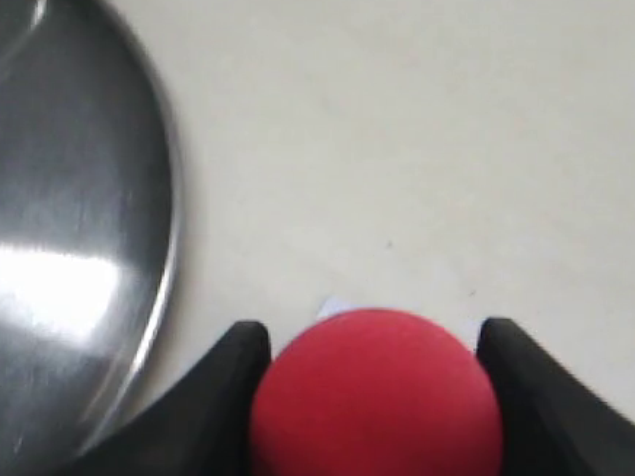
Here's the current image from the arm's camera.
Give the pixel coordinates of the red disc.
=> (375, 435)
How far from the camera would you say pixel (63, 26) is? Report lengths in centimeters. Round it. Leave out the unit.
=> 29
